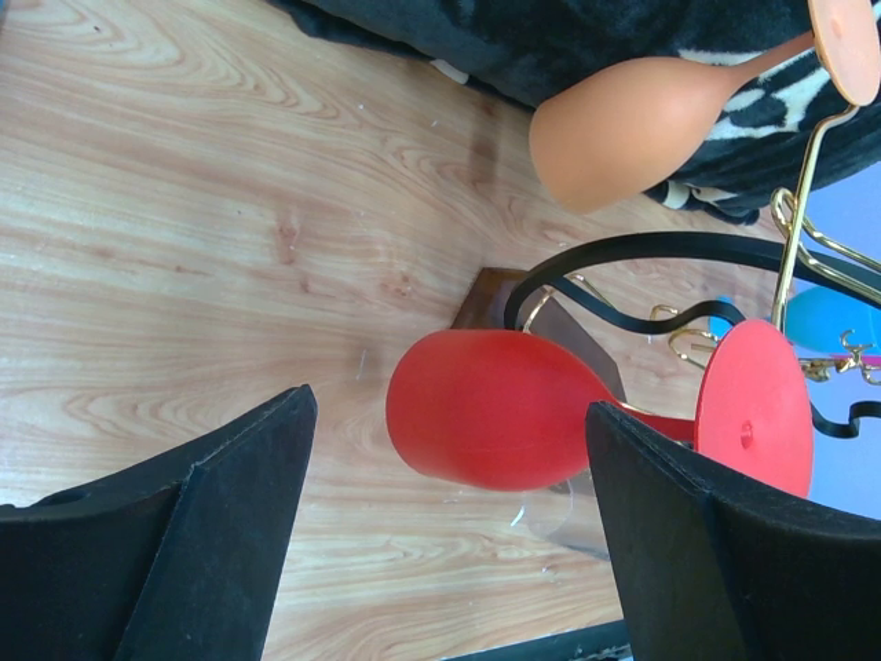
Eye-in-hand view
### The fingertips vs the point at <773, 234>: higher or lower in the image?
lower

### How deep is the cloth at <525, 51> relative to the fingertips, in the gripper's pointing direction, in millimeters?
273 mm

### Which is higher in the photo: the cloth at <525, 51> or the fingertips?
the cloth at <525, 51>

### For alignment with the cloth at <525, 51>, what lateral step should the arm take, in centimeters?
4 cm to the right

